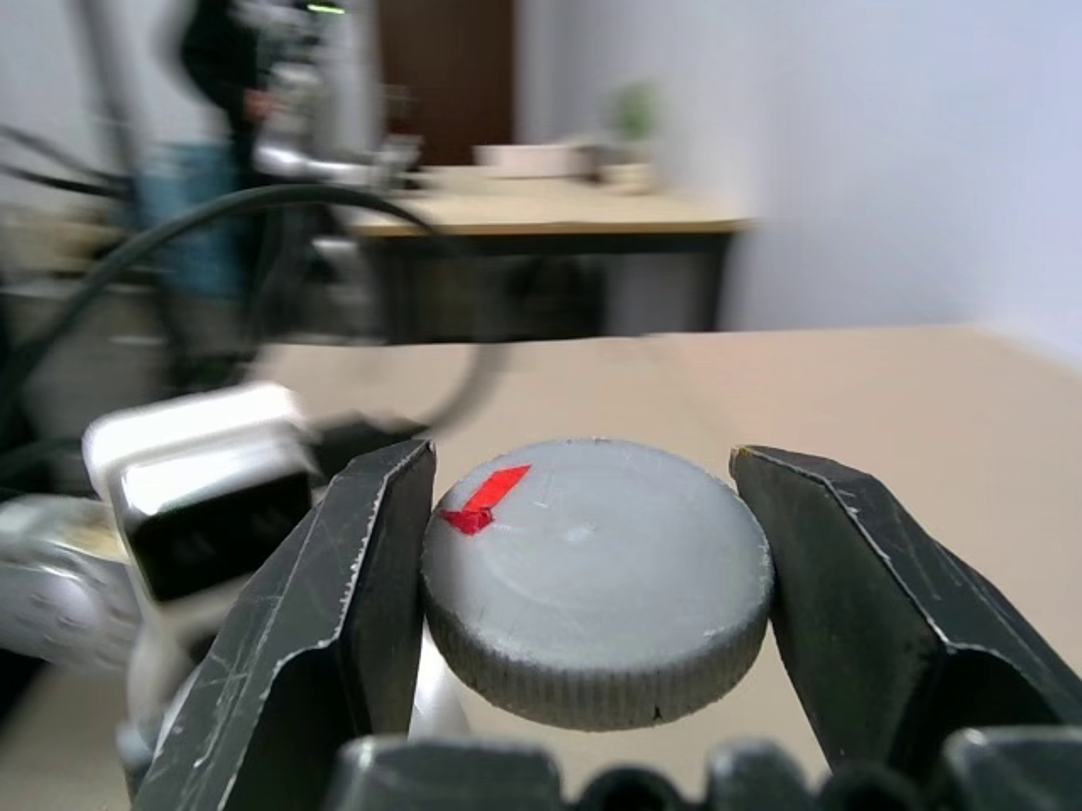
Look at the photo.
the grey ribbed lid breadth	4 cm
